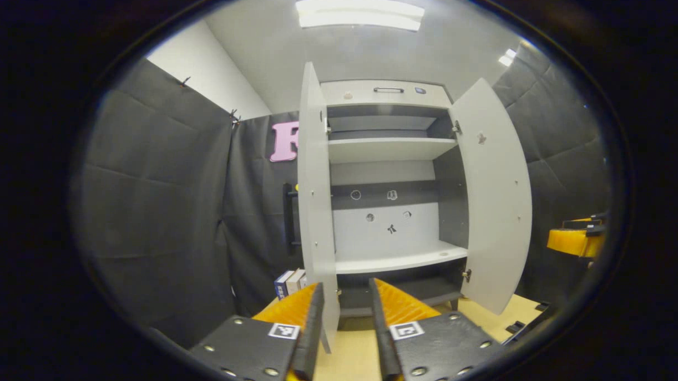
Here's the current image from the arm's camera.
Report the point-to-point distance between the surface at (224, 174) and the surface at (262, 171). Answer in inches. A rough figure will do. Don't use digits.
twelve inches

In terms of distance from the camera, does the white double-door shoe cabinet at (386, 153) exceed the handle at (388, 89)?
yes

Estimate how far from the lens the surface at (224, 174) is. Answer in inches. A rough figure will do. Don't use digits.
forty-two inches

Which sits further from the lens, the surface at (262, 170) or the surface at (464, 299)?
the surface at (262, 170)

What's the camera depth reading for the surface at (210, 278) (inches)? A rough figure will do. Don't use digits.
thirty inches

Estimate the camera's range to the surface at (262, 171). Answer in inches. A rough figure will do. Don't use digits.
forty-three inches

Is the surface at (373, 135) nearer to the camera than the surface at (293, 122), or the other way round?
the surface at (373, 135)

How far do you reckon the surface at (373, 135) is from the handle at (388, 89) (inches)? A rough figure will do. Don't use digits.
twelve inches

